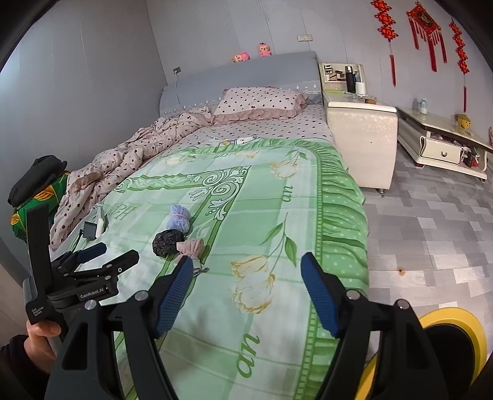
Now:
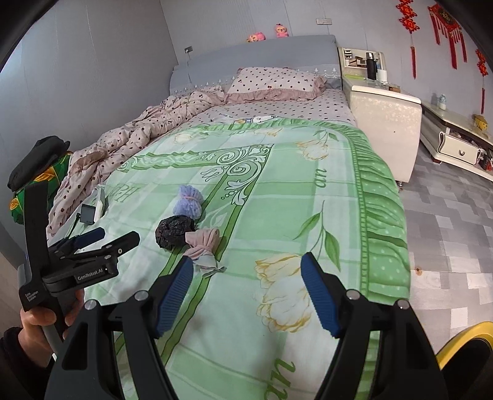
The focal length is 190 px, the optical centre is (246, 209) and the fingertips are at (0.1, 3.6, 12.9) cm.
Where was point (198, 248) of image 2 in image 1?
[187, 254]
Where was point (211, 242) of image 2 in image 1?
[197, 250]
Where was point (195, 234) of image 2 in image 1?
[184, 243]
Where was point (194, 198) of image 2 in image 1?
[183, 215]
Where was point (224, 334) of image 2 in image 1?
[206, 318]
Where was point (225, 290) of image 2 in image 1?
[207, 285]
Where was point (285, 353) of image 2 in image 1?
[252, 329]
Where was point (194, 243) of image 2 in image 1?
[184, 250]
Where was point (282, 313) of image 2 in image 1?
[249, 299]
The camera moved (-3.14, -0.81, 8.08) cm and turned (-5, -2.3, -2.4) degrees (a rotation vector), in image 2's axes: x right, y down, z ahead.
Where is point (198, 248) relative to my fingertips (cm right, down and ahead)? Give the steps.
Same point in image 1: (187, 254)
Lens distortion: too large to triangulate
Depth by eye ≈ 28.3 cm
Right of the camera ≈ -7.4 cm
Down from the camera ≈ 5.9 cm
From the fingertips = (right, down, depth) − fingertips = (-7.4, 5.9, 28.3) − (0.1, 3.6, 12.9) = (-7.5, 2.3, 15.4) cm
If I closed now, would that point be between the fingertips? no
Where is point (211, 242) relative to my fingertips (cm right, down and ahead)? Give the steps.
Same point in image 1: (197, 250)
Lens distortion: too large to triangulate
Depth by eye ≈ 29.6 cm
Right of the camera ≈ -5.5 cm
Down from the camera ≈ 5.3 cm
From the fingertips = (right, down, depth) − fingertips = (-5.5, 5.3, 29.6) − (0.1, 3.6, 12.9) = (-5.6, 1.7, 16.7) cm
If I closed now, would that point be between the fingertips? no
